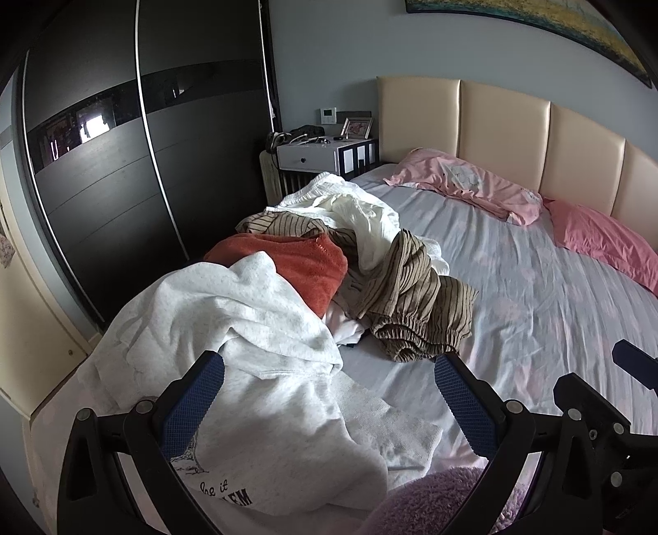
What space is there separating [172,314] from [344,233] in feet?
1.128

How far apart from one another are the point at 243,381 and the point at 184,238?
1.395 m

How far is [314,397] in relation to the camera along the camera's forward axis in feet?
0.920

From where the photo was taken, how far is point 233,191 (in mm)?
1536

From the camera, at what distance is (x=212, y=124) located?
1216 mm

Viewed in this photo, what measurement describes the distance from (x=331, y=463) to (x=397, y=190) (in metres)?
0.941

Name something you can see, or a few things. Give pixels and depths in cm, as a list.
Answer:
- beige headboard (502, 124): 79.4 cm
- cluttered nightstand (325, 157): 116.5 cm
- dark sliding wardrobe (123, 165): 89.2 cm
- bed sheet (535, 296): 43.7 cm
- white sweatshirt (255, 371): 27.1 cm
- rust-orange garment (304, 268): 36.7 cm

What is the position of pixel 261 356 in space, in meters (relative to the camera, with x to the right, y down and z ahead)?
(-0.077, 0.091, 0.274)

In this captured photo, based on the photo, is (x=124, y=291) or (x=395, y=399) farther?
(x=124, y=291)

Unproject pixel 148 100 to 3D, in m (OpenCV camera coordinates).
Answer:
(-0.964, -0.943, 0.834)

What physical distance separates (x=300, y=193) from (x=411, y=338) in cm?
42.3

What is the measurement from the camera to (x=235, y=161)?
1459 millimetres

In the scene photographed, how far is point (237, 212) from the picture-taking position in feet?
5.321

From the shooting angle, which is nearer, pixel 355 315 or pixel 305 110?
pixel 355 315

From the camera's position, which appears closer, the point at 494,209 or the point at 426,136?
the point at 494,209

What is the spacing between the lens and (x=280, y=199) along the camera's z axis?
162.1cm

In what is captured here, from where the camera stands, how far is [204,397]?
3.51 inches

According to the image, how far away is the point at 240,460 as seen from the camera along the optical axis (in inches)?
8.12
